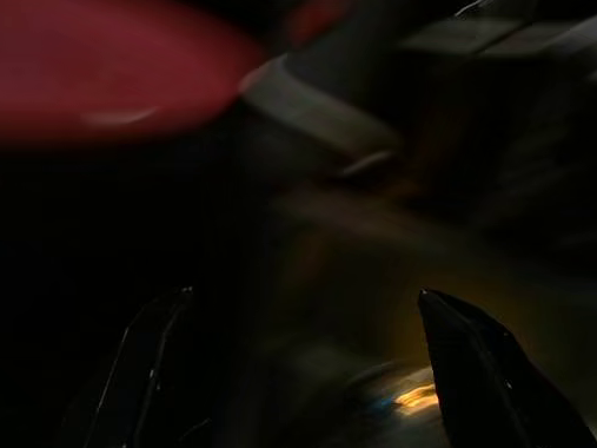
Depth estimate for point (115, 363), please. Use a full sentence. In this image, the depth of point (115, 363) is roughly 0.075 metres.
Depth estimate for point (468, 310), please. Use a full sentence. In this image, the depth of point (468, 310) is roughly 0.095 metres.
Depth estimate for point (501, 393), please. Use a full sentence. In this image, the depth of point (501, 393) is roughly 0.076 metres.
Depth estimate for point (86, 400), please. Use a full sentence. In this image, the depth of point (86, 400) is roughly 0.069 metres.
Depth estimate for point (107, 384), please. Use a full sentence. In this image, the depth of point (107, 384) is roughly 0.072 metres.
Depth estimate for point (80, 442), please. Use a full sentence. In this image, the depth of point (80, 442) is roughly 0.064 metres.
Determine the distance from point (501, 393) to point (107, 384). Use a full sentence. Measured in 3D, the distance from point (501, 393) to point (107, 384) is 0.061 metres.
